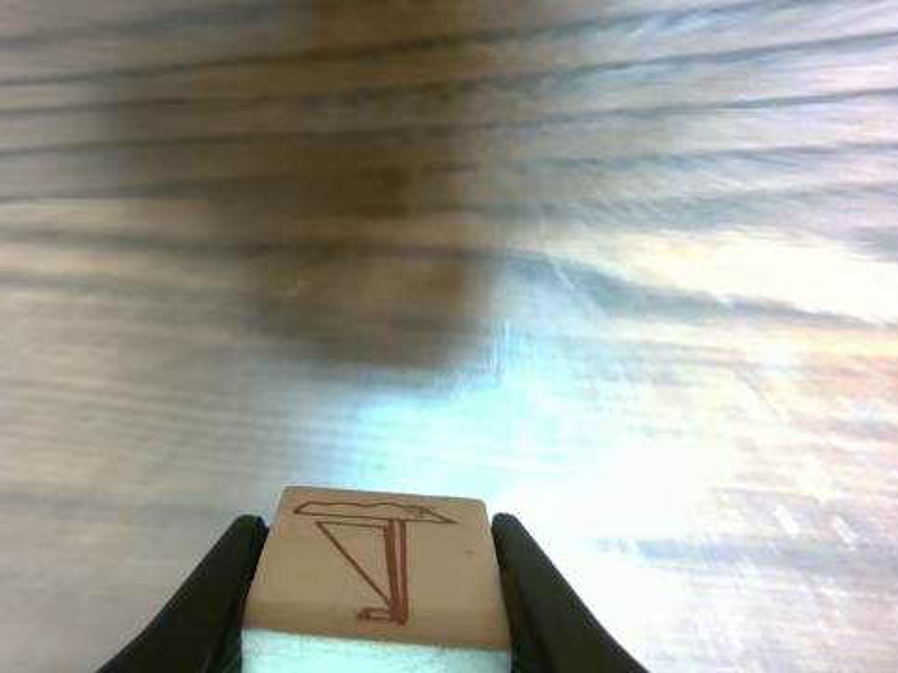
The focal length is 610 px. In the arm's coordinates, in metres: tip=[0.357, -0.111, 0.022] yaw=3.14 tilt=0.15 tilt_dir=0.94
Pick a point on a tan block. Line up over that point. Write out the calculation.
Tan block: pixel (376, 595)
Spot straight below the gripper: (368, 430)
Offset right in the image ≈ 0.005 m
Offset up in the image ≈ 0.014 m (measured in the arm's xy plane; from this camera angle, the point appears below the landing spot)
Image right, in the arm's axes = (cos(yaw), sin(yaw)) = (cos(3.14), sin(3.14)) = (-1.000, 0.002)
Image up, in the arm's axes = (-sin(yaw), cos(yaw)) = (-0.002, -1.000)
Move = offset right * image right + offset up * image up = 0.005 * (-1.000, 0.002) + 0.014 * (-0.002, -1.000) = (-0.005, -0.014) m
Target = tip + move = (0.357, -0.111) + (-0.005, -0.014) = (0.352, -0.125) m
Length of the move = sqrt((-0.005)^2 + (-0.014)^2) = 0.015 m
Lined up to begin with (within 0.02 m)? 0.015 < 0.02, so yes
